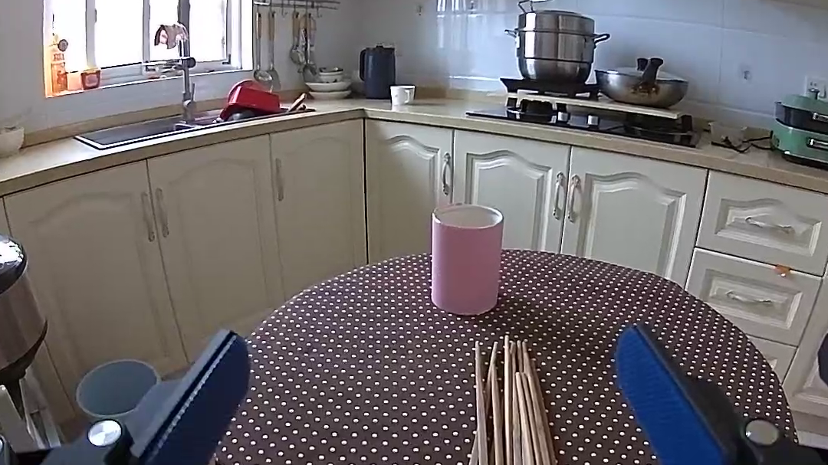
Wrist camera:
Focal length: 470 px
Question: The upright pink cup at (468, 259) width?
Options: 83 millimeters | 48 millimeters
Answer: 83 millimeters

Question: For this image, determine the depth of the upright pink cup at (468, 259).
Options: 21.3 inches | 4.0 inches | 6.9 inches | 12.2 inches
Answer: 21.3 inches

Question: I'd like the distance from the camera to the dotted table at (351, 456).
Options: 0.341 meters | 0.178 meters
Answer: 0.341 meters

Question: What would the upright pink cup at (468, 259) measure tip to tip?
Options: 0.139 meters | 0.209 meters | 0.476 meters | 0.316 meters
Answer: 0.139 meters

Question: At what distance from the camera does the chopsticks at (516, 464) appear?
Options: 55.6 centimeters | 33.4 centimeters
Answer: 33.4 centimeters

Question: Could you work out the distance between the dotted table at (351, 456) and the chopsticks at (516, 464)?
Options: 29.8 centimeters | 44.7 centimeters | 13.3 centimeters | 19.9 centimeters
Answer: 13.3 centimeters

